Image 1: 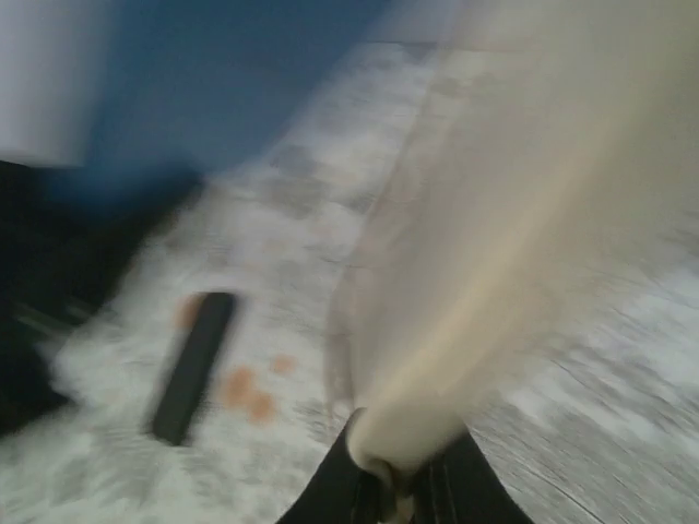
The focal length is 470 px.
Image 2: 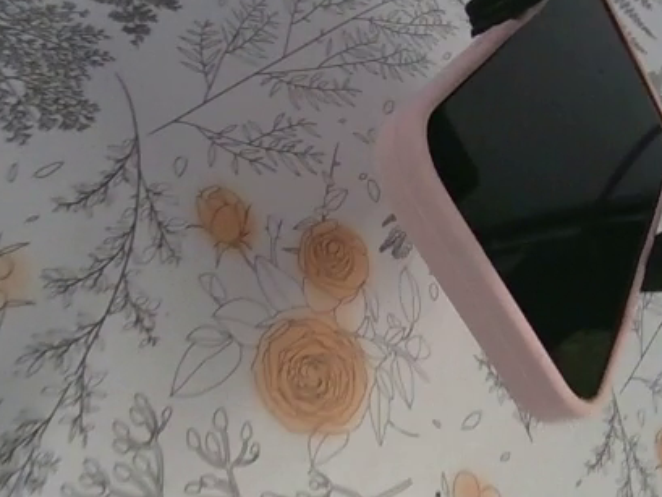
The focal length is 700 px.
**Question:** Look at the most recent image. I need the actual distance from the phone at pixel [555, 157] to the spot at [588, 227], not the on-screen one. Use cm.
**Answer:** Approximately 1.8 centimeters.

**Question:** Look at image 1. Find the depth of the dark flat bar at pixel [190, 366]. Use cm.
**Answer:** Approximately 46.1 centimeters.

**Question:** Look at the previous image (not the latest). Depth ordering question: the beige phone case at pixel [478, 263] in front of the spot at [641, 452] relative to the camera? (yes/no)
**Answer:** No.

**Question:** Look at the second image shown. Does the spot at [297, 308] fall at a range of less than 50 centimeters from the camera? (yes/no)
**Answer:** Yes.

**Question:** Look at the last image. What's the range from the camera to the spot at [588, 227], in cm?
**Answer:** Approximately 16.3 centimeters.

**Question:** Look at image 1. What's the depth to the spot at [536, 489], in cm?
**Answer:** Approximately 23.5 centimeters.

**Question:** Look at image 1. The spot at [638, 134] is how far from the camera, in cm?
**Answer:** Approximately 29.0 centimeters.

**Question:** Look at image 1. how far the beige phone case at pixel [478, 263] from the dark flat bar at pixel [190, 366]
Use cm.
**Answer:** Approximately 29.5 centimeters.

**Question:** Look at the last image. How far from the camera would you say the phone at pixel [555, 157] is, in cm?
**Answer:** Approximately 16.2 centimeters.

